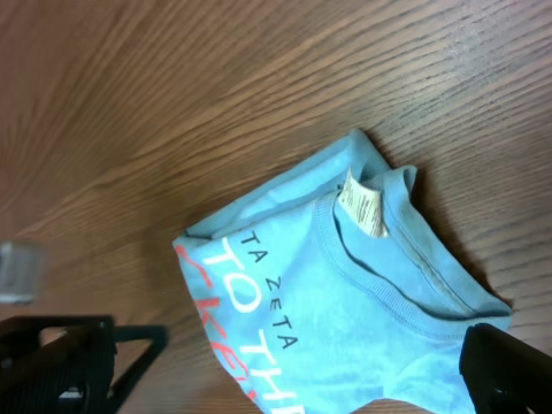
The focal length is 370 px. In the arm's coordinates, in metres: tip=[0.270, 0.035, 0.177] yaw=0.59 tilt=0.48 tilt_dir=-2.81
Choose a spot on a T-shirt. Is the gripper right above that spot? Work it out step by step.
T-shirt: at (338, 306)
Spot straight below the gripper: (398, 201)
Offset right in the picture: about -0.037 m
Offset up in the picture: about -0.088 m
Picture right, in the arm's axes = (cos(yaw), sin(yaw)) = (cos(0.59), sin(0.59)) = (0.831, 0.556)
Picture up, in the arm's axes = (-sin(yaw), cos(yaw)) = (-0.556, 0.831)
Move = offset right * picture right + offset up * picture up = -0.037 * (0.831, 0.556) + (-0.088) * (-0.556, 0.831) = (0.018, -0.094) m
New position = tip + move = (0.270, 0.035) + (0.018, -0.094) = (0.288, -0.059) m
Distance to move = sqrt(0.018^2 + (-0.094)^2) = 0.096 m
Lined up (within 0.02 m)? 0.096 >= 0.02, so no
